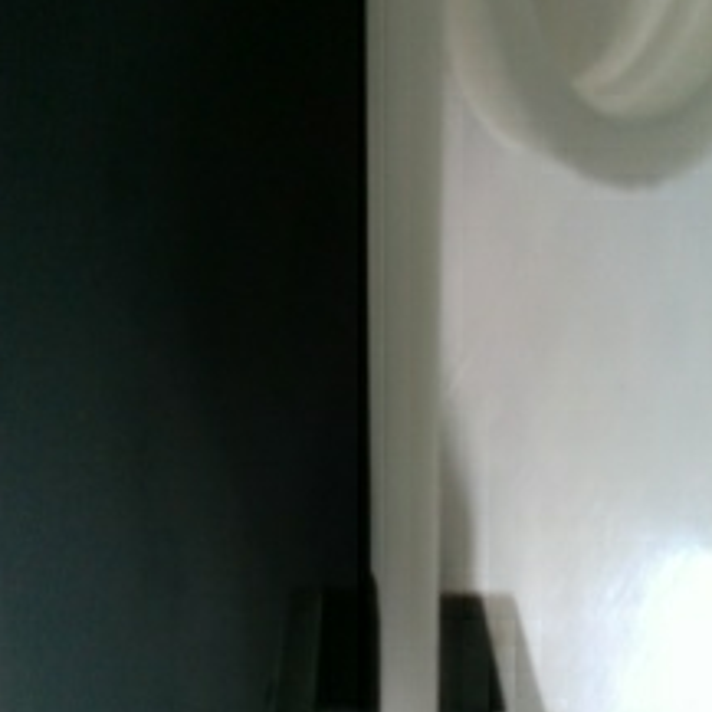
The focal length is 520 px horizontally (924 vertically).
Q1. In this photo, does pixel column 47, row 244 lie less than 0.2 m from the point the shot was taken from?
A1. Yes

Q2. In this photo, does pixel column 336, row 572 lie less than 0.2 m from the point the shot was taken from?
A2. Yes

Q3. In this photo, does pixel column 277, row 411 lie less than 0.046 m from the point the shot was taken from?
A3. No

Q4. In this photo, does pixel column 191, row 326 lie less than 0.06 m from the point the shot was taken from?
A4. No

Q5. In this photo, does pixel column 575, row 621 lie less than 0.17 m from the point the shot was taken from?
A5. Yes

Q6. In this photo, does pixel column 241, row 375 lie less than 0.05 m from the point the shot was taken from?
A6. No

